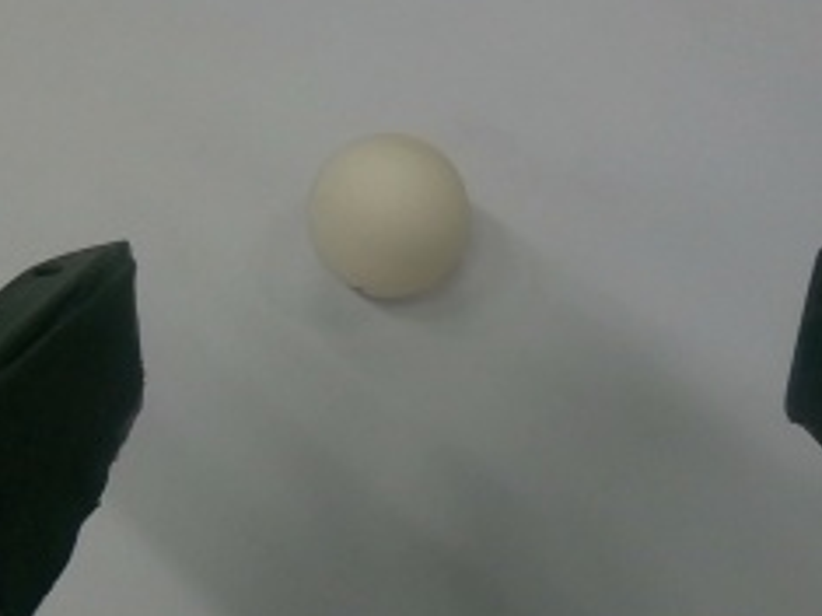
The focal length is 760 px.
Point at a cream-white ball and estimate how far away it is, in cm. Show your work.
Pixel: (390, 204)
Edges: (391, 134), (391, 299)
Size in pixels = 299 - 134 = 165 px
Physical size ≈ 4.0 cm
Depth = focal length × physical size / size in pixels = 760 × 4.0 / 165 = 18.4 cm
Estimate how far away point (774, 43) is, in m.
0.251
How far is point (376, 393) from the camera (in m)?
0.189
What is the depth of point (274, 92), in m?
0.236
